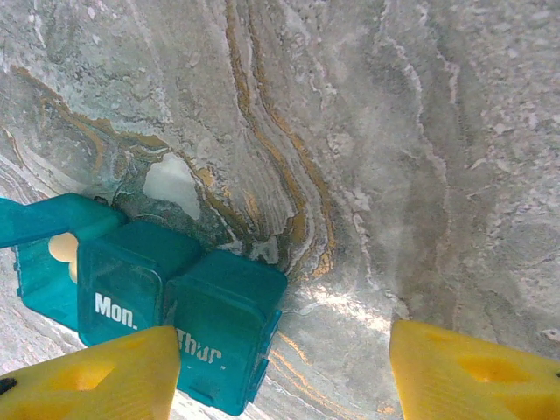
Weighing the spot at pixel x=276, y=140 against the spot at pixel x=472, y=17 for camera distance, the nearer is the spot at pixel x=472, y=17.
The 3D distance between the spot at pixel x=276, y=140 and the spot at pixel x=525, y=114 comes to 5.7 cm.
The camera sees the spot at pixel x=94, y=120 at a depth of 10.9 cm.
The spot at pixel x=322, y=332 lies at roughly 10.6 cm from the camera.
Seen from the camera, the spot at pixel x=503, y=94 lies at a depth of 7.2 cm.
